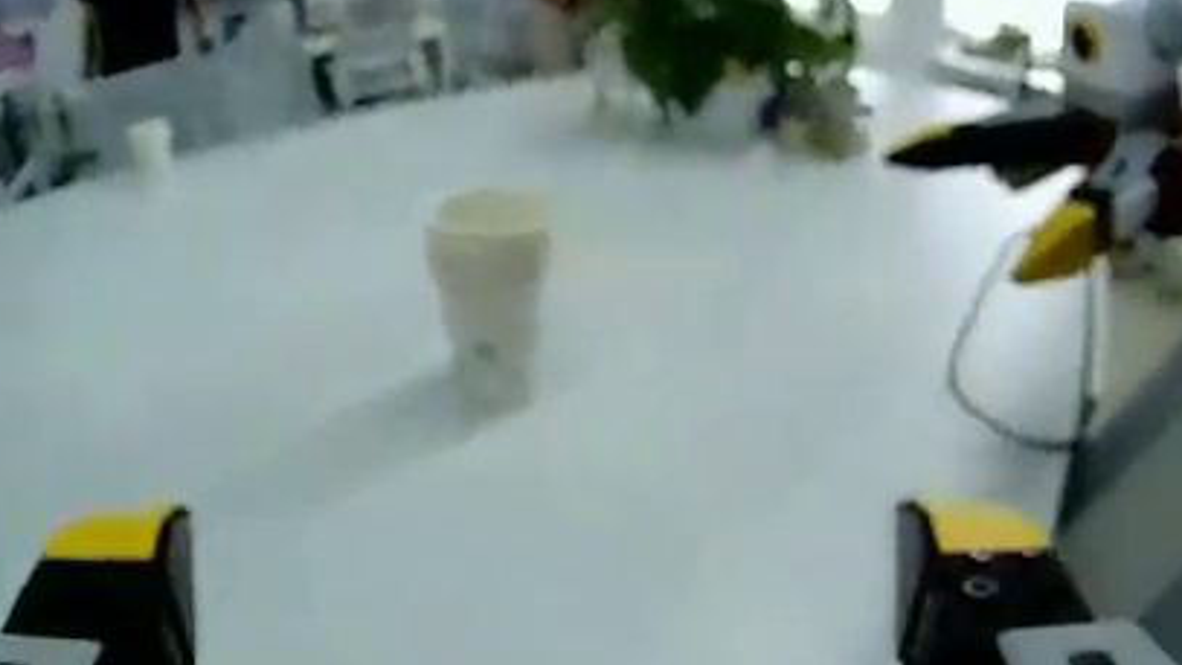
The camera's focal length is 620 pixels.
1. If the arm carries something sideways from the cup to the green plant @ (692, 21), which direction does it move across the picture, left or right?
right
2. If the green plant slides right in the image, does the sideways gap between it and the cup get smaller?
no
3. If the cup and the green plant swapped places, would the cup look smaller to the camera afterward?
yes
